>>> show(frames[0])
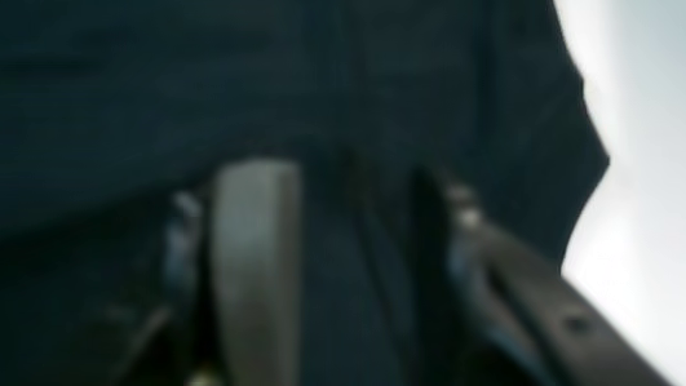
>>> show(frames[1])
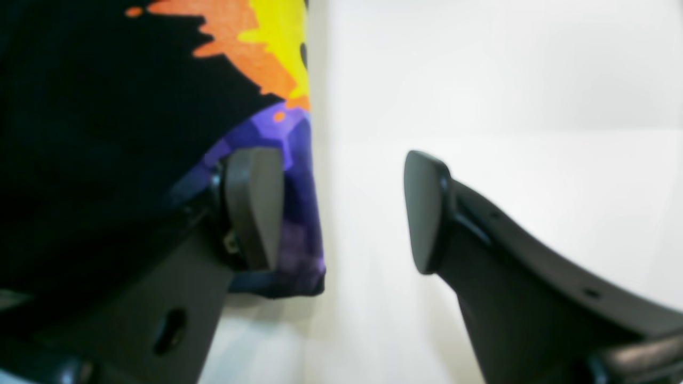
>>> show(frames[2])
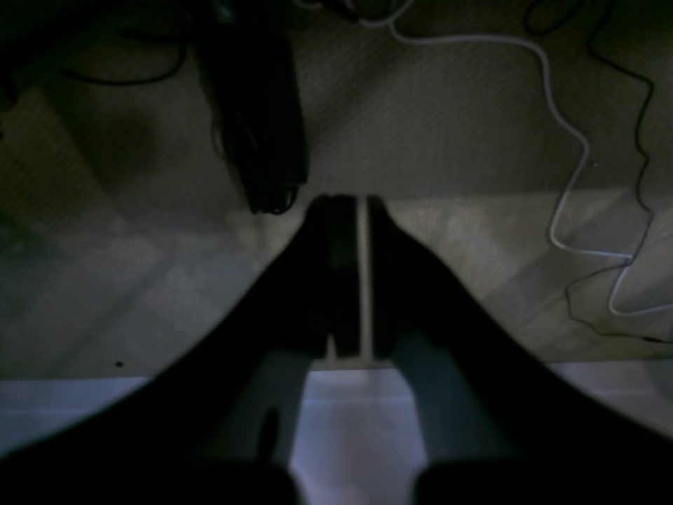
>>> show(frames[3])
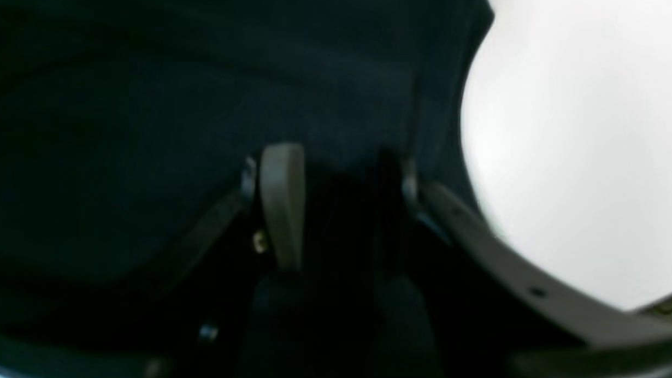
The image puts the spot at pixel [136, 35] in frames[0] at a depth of 0.210 meters.
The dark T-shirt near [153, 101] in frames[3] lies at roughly 0.126 meters from the camera.
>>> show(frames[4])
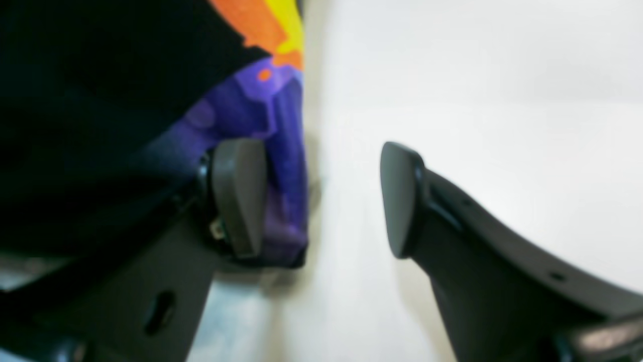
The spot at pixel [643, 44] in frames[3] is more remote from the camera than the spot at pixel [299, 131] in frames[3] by 0.038 meters.
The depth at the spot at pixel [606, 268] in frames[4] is 0.166 meters.
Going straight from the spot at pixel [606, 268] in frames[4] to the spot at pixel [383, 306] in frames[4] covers 0.140 meters.
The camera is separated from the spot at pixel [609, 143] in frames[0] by 0.225 meters.
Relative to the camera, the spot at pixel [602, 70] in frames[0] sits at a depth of 0.235 meters.
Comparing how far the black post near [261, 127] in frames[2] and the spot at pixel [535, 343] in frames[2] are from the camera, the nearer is the black post near [261, 127] in frames[2].
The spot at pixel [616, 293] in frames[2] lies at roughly 0.935 meters from the camera.
